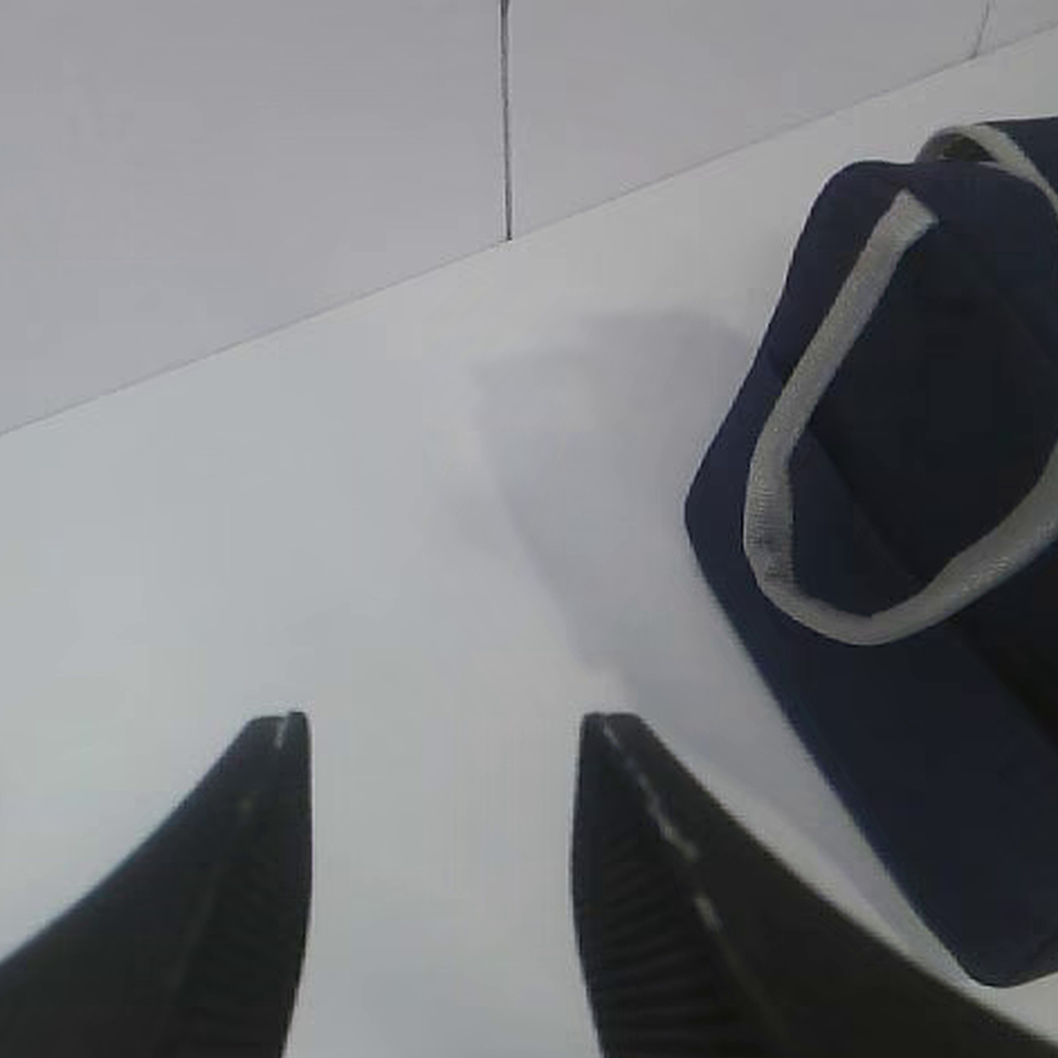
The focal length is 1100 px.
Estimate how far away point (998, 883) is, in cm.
35.6
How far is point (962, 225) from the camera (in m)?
0.335
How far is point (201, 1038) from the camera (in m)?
0.070
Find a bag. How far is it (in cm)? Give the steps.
Location: (913, 504)
Edges: (914, 165), (914, 901)
Span in the image = 901 - 165 = 736 px
Actual span: about 25.7 cm
Distance from the camera = focal length * actual span / span in the image = 1100 * 25.7 / 736 = 38.4 cm
